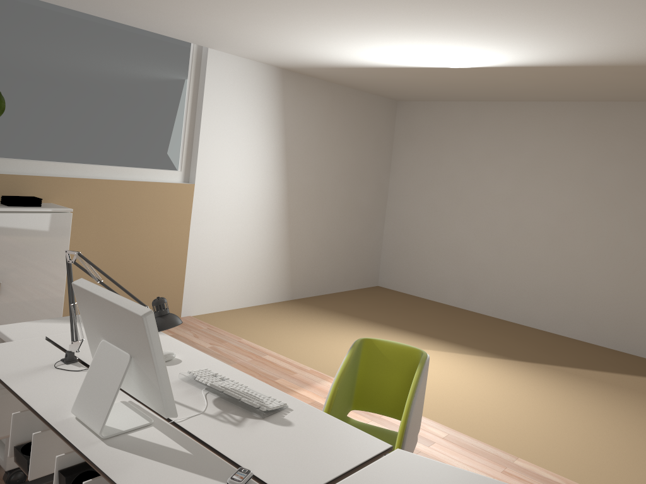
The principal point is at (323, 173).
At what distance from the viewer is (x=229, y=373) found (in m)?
2.34

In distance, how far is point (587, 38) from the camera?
145 inches

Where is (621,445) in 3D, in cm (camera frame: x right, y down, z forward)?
(194, 177, 361)

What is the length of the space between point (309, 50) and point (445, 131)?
295 cm

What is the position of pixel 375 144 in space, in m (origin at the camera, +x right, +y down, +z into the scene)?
(0.70, -0.40, 7.52)

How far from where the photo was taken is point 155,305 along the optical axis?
2.19 m

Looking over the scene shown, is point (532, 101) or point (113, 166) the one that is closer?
point (113, 166)

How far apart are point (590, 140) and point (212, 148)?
4.10 meters

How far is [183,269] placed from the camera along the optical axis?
5.37 metres

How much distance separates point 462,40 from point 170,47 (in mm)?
2683

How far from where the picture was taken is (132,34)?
487cm

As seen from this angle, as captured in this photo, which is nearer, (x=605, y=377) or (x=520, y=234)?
(x=605, y=377)

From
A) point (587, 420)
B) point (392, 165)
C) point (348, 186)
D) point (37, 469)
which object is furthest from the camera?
point (392, 165)

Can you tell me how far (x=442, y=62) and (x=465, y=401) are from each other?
278 cm

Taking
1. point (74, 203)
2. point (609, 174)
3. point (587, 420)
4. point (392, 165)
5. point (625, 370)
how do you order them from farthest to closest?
point (392, 165)
point (609, 174)
point (625, 370)
point (74, 203)
point (587, 420)

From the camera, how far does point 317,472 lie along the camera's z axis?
1.66 m

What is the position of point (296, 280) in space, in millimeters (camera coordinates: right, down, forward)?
(-311, 1276, 6593)

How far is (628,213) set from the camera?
19.2 ft

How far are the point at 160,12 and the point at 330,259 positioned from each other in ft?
12.8

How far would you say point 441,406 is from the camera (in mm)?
3925

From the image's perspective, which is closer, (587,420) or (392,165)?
(587,420)

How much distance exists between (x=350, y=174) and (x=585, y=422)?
399 cm

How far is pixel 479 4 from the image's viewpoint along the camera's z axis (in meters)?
3.19
